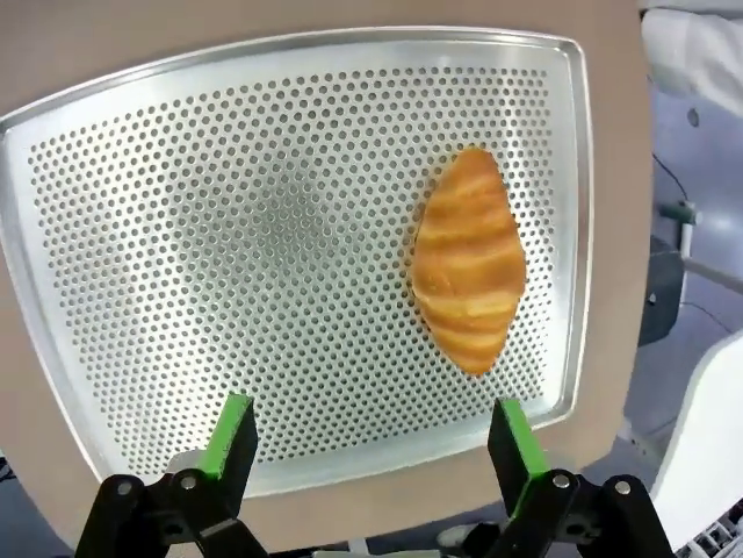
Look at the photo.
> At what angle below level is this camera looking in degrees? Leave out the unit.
69
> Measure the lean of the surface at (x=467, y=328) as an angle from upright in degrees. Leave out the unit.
60
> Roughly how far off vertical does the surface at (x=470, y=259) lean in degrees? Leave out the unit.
62
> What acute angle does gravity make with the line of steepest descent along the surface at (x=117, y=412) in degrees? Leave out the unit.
89
